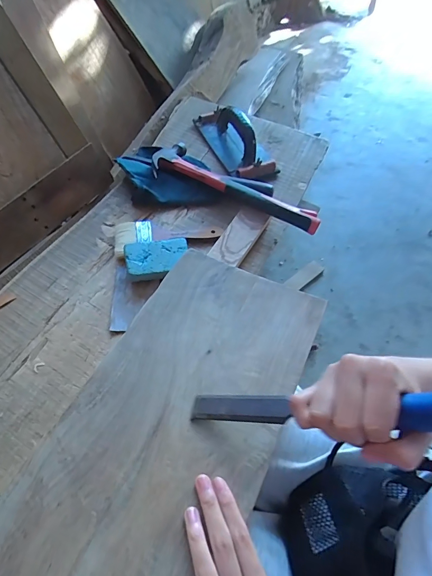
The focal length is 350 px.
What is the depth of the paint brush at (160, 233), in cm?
60.3
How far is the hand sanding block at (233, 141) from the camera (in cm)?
72.3
